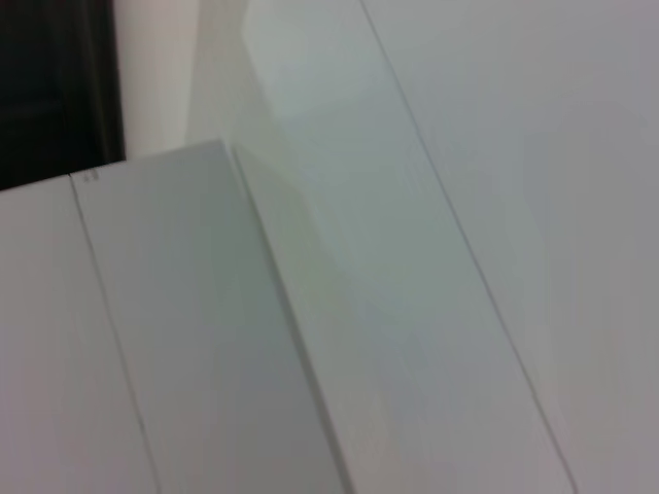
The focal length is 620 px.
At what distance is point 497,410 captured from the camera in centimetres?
63.3

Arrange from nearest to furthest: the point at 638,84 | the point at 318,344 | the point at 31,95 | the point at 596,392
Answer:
1. the point at 638,84
2. the point at 596,392
3. the point at 318,344
4. the point at 31,95

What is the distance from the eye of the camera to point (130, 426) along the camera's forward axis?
1.21 meters

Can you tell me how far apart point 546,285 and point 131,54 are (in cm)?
199.7

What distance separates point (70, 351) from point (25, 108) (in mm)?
2580

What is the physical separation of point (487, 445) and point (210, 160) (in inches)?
36.80

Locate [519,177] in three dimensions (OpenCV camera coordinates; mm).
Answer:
(150, -59, 516)

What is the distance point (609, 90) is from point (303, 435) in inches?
38.51

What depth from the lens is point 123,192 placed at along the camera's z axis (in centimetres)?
134.7

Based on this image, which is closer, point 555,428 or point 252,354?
point 555,428

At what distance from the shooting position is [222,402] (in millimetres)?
1238

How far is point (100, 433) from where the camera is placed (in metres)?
1.20

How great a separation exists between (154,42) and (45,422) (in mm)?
1055

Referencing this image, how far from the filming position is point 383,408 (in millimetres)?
912

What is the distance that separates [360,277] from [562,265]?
38.8 cm

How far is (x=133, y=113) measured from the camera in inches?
97.69

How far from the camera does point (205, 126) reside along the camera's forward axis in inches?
57.91

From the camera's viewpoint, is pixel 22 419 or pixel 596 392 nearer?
pixel 596 392

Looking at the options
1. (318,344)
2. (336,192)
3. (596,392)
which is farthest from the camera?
(318,344)

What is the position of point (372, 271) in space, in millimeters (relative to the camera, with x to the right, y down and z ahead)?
(47, 29, 818)

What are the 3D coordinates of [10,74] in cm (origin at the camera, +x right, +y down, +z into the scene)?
(-162.9, -87.4, 314.7)

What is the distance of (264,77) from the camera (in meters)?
1.00
